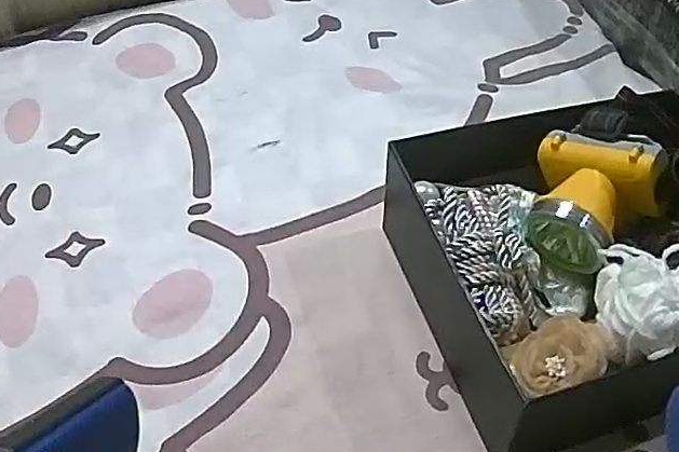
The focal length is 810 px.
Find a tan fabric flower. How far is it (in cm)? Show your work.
Pixel: (556, 356)
Endpoints: (518, 384), (600, 329)
Size in the image = sqrt((600 - 518)**2 + (384 - 329)**2) = 99 px
Actual size ~ 4.6 cm
Distance from the camera = focal length * actual size / size in the image = 810 * 4.6 / 99 = 37.6 cm
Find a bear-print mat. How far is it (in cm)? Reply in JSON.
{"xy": [59, 189], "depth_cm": 49.7}
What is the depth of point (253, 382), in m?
0.409
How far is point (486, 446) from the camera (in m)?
0.387
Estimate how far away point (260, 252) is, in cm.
47.0
